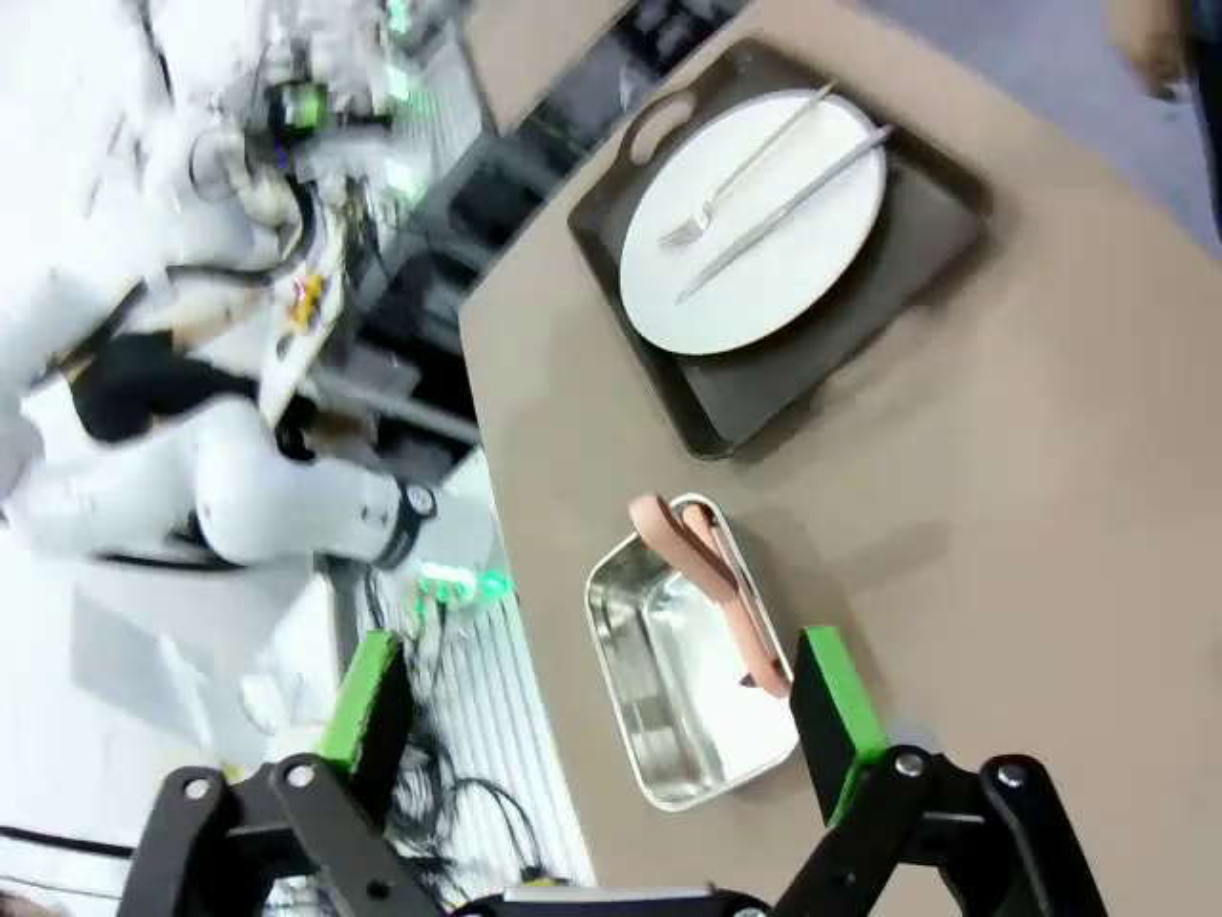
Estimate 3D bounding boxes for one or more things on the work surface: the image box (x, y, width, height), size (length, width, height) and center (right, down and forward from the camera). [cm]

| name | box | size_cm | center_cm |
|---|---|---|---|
| metal container with handle | [584, 493, 214, 319] | [17.8, 13.2, 9.4] | [4.5, 11.7, 42.1] |

